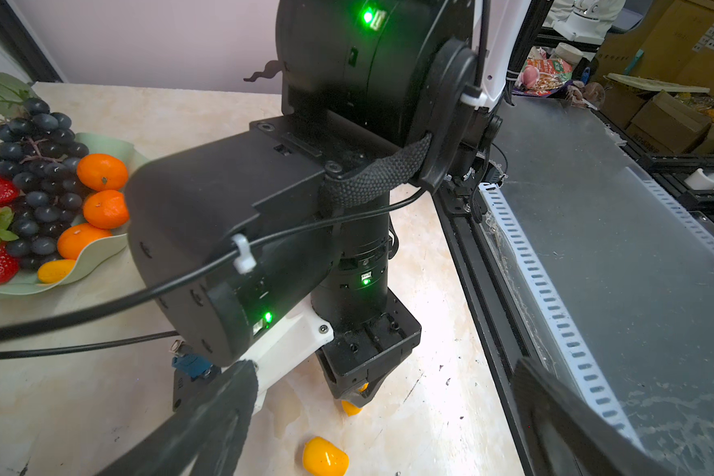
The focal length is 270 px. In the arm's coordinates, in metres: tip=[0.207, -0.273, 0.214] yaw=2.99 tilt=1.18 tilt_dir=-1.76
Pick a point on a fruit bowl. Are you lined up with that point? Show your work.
Fruit bowl: pixel (104, 247)
Going straight down, the gripper lands at: (363, 436)
Gap right in the picture: about -0.273 m
Gap up in the picture: about 0.144 m
Picture right, in the arm's axes = (cos(yaw), sin(yaw)) = (cos(2.99), sin(2.99)) = (-0.989, 0.151)
Picture up, in the arm's axes = (-sin(yaw), cos(yaw)) = (-0.151, -0.989)
Move = gap right * picture right + gap up * picture up = -0.273 * (-0.989, 0.151) + 0.144 * (-0.151, -0.989) = (0.248, -0.184) m
Target = tip + move = (0.207, -0.273) + (0.248, -0.184) = (0.455, -0.457) m
Length of the move = sqrt(0.248^2 + (-0.184)^2) = 0.309 m
Lined up (within 0.02 m)? 0.309 >= 0.02, so no
